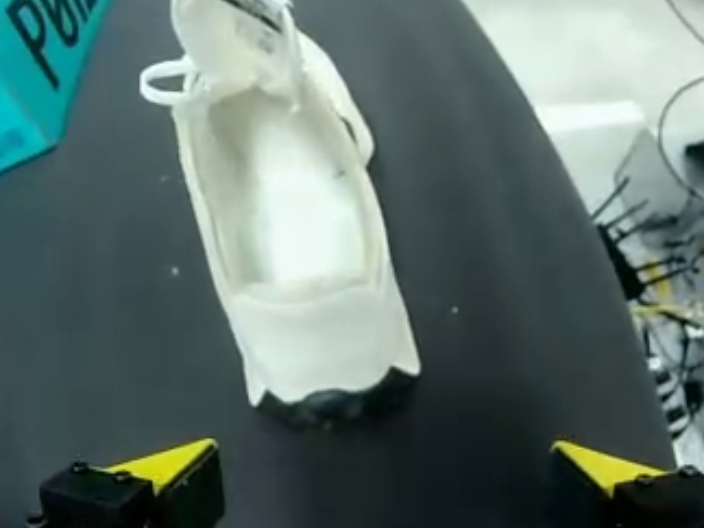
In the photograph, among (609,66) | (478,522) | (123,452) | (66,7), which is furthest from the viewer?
(609,66)

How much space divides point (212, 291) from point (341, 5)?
1.010ft

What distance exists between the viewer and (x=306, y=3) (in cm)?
40.9

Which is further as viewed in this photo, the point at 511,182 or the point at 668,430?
the point at 511,182

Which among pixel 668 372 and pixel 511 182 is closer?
pixel 511 182

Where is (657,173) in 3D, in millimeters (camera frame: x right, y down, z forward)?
(648, -199, 817)

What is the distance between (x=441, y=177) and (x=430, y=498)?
19.9 cm

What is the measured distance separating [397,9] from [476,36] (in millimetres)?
82

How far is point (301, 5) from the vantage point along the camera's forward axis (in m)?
0.407

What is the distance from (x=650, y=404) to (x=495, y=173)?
182 mm

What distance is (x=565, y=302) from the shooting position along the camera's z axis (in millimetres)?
254

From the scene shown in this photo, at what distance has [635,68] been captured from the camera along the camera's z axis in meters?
1.422

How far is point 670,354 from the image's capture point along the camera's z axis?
82.6 cm

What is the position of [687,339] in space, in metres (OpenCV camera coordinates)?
(0.743, 0.166, 0.818)

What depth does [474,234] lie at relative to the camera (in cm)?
27.9

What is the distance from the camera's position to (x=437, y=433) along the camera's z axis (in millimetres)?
229

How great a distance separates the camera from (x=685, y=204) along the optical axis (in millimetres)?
783

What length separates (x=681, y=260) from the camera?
0.883m

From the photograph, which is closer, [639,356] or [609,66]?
[639,356]

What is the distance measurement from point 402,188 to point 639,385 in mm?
195

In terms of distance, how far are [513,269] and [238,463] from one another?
0.195 metres

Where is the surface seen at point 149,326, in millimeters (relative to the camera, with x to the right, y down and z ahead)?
(-127, 38, 267)

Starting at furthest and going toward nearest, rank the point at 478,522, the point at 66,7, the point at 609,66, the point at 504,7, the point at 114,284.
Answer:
the point at 504,7
the point at 609,66
the point at 66,7
the point at 114,284
the point at 478,522
